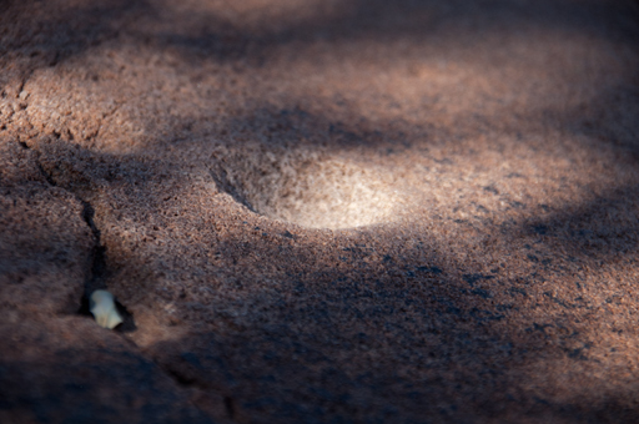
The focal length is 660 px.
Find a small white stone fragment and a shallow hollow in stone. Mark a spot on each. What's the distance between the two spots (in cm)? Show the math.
Small white stone fragment: at (105, 309), depth: about 17.2 cm
Shallow hollow in stone: at (307, 187), depth: about 23.7 cm
Difference across the image: about 6.2 cm
Depth difference = 23.7 - 17.2 = 6.5 cm
Distance = sqrt(difference across the image^2 + depth difference^2) = sqrt(6.2^2 + 6.5^2) = 9.0 cm
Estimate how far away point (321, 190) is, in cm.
23.7
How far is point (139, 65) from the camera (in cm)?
25.7
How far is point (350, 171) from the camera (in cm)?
24.1
